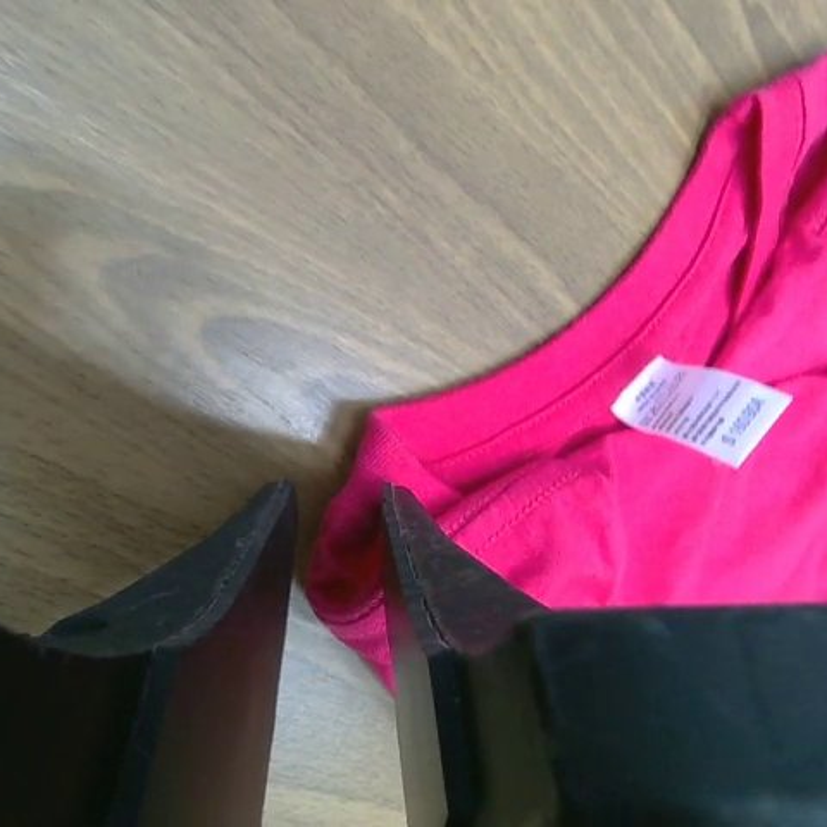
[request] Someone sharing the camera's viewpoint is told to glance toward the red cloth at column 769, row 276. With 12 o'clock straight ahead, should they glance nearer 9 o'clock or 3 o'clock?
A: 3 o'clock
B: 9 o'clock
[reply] A: 3 o'clock
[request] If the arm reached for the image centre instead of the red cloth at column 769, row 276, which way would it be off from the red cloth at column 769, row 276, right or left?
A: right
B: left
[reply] B: left
